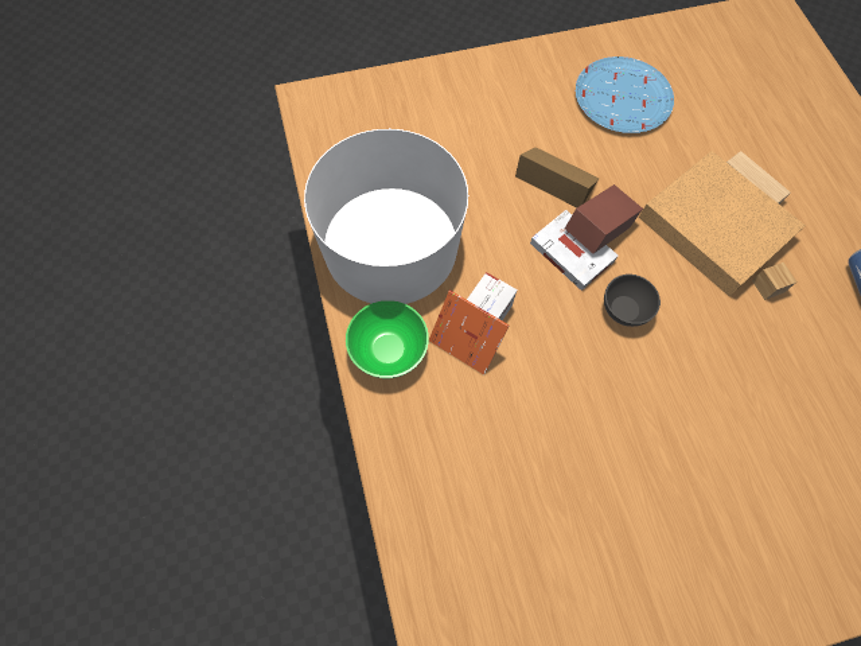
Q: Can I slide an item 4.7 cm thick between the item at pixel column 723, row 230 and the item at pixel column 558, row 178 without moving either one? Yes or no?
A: Yes
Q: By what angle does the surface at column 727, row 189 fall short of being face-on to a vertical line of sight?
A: Approx. 0 deg
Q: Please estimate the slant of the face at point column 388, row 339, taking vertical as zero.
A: Approx. 89 deg
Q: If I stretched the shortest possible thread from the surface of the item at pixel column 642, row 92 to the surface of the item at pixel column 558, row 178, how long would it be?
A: Approx. 9.8 cm
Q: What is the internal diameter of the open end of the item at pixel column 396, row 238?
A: Approx. 23.7 cm
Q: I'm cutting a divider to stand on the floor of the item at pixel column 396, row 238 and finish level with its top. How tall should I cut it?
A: Approx. 14.2 cm
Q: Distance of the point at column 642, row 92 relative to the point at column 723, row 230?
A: Approx. 34.1 cm
